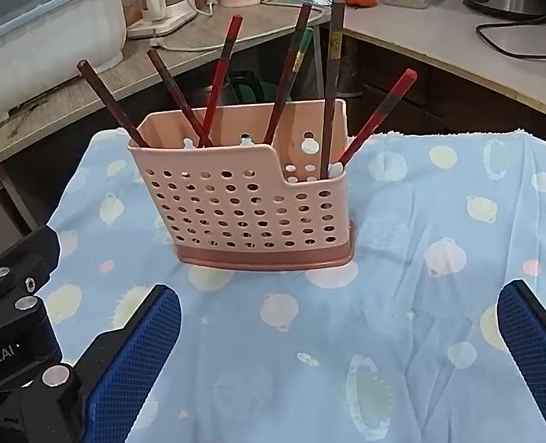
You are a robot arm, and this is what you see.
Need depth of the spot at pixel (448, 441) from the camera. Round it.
25 centimetres
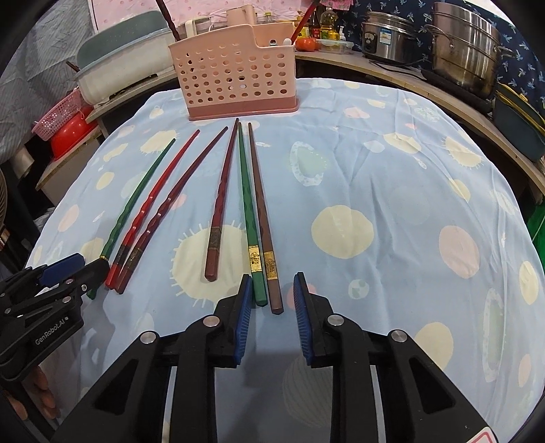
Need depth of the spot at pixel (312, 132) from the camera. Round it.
23 centimetres
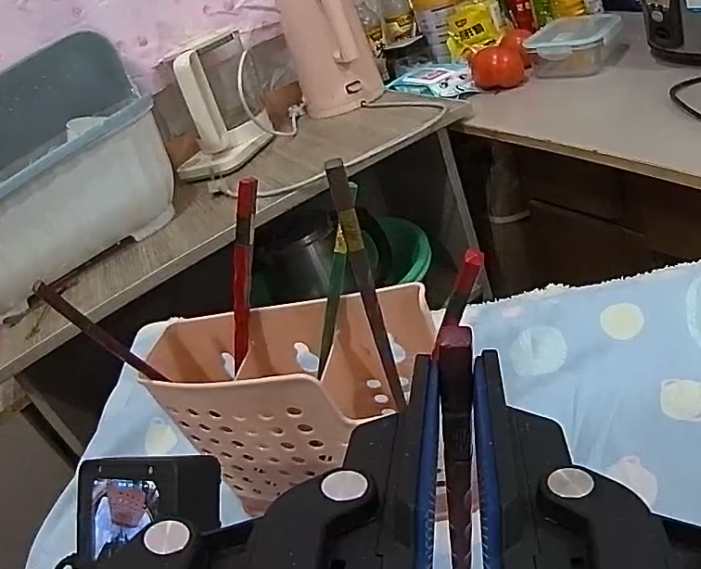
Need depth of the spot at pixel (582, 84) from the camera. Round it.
82 centimetres
